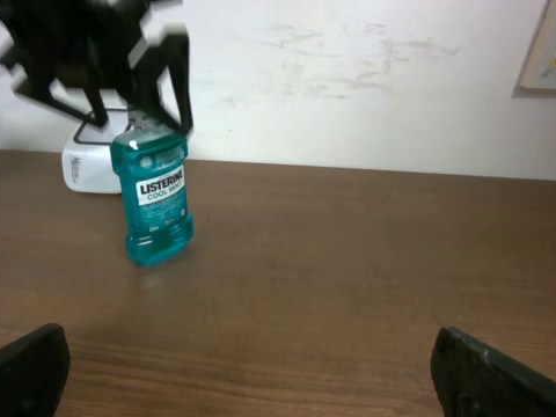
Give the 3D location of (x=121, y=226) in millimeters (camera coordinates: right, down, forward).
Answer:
(-189, 22, 438)

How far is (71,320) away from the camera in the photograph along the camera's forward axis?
30.8 centimetres

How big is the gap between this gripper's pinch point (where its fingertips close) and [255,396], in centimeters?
19.5

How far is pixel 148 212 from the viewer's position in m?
0.350

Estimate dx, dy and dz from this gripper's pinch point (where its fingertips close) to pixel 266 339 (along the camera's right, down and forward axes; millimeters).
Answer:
(-2, 73, 213)

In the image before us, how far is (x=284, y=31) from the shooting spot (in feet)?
1.758

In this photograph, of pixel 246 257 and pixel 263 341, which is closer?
pixel 263 341

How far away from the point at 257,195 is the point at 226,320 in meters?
0.236

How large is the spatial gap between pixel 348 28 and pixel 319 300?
0.388 meters

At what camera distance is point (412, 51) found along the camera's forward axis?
549 millimetres

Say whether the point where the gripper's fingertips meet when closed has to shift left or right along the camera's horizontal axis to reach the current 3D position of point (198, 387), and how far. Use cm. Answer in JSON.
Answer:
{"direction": "left", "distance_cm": 4.9}

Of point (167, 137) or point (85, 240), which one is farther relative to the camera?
point (85, 240)

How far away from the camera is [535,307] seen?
0.367m

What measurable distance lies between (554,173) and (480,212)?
0.217 m

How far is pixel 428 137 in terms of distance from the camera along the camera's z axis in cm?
61.0

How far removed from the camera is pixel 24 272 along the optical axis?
1.162ft

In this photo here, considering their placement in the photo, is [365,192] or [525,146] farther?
[525,146]

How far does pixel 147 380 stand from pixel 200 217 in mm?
232

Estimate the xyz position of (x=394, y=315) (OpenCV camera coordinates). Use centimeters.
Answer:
(10.2, 9.5, 34.2)

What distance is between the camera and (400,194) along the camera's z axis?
0.558 metres

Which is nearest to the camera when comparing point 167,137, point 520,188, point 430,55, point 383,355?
point 383,355

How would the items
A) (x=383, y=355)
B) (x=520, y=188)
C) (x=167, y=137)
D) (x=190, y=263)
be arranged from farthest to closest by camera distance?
(x=520, y=188) > (x=190, y=263) > (x=167, y=137) > (x=383, y=355)

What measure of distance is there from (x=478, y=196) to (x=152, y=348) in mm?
498

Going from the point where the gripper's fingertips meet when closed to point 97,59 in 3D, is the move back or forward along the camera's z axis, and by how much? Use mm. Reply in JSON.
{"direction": "forward", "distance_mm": 126}

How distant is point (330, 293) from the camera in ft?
1.187

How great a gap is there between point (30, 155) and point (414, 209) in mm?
617

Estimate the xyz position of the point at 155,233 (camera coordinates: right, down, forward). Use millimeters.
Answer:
(-121, 25, 363)
